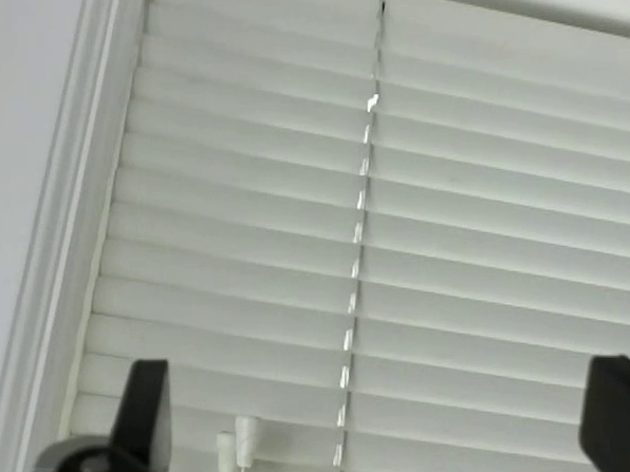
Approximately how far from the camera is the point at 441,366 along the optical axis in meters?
0.398

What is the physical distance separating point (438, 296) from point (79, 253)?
0.183 meters

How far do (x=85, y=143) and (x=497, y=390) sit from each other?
23.9cm

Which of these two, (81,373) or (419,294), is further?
(419,294)

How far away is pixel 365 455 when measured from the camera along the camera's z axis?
0.375 metres

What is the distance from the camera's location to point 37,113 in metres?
0.350

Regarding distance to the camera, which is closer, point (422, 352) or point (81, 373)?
point (81, 373)

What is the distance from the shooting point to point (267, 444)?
36.3 cm

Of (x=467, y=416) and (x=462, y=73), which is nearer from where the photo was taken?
(x=467, y=416)

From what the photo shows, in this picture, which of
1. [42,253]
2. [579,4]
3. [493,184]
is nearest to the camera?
[42,253]

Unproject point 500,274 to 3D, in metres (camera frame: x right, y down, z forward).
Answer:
(0.097, 0.021, 0.422)

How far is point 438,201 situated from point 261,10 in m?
0.144

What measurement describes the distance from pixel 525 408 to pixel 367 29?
0.738 feet

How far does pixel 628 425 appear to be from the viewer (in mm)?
148

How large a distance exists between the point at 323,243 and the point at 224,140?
0.245ft

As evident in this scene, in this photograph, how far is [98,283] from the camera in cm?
36.4

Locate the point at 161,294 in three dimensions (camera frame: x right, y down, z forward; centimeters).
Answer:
(-7.5, 2.8, 37.1)

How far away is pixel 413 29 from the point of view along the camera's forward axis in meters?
0.464

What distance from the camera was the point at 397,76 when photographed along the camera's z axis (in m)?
0.448

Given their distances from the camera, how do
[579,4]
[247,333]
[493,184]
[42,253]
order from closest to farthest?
[42,253]
[247,333]
[493,184]
[579,4]

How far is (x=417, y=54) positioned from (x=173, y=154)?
0.156m

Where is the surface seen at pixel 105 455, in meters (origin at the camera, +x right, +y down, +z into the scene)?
(-0.032, 0.033, 0.113)

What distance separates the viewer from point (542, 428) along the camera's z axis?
401 millimetres
